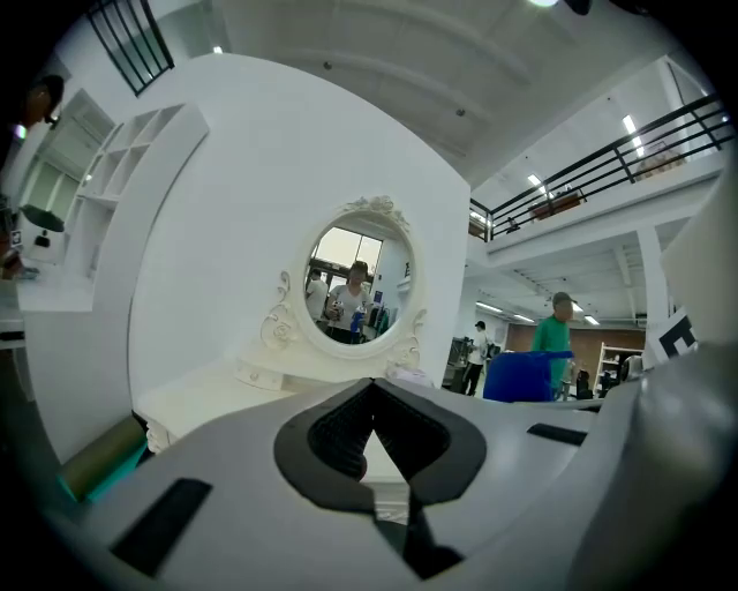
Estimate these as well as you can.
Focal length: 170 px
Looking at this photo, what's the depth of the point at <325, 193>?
671 millimetres.
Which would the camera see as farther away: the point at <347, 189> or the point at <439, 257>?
The point at <439, 257>.
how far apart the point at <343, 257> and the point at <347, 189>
306 millimetres.
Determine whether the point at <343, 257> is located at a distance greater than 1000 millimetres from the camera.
No.
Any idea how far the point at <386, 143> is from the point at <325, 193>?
493 millimetres.
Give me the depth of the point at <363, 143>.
738 millimetres.
